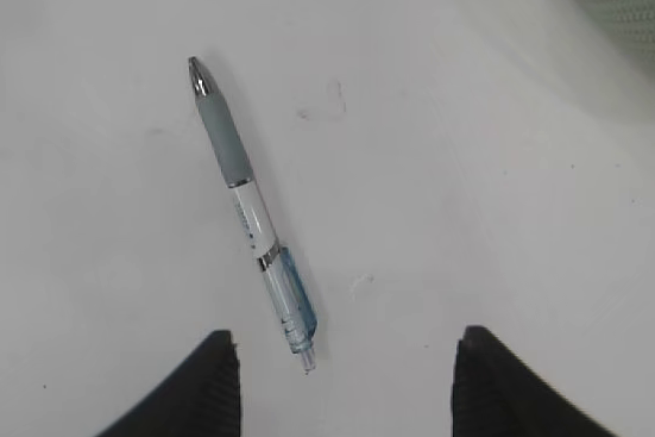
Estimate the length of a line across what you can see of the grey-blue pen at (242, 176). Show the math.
Actual size ≈ 14.9 cm
Opposite edges: (196, 57), (314, 363)
Size in the image = sqrt((314 - 196)^2 + (363 - 57)^2) = 328 px
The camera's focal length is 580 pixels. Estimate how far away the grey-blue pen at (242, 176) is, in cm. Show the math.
Depth = focal length * actual size / size in the image = 580 * 14.9 / 328 = 26.3 cm
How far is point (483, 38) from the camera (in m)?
0.25
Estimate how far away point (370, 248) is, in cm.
27.2
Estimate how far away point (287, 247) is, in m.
0.27
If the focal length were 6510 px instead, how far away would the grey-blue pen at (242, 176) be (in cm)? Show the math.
Depth = focal length * actual size / size in the image = 6510 * 14.9 / 328 = 295.7 cm
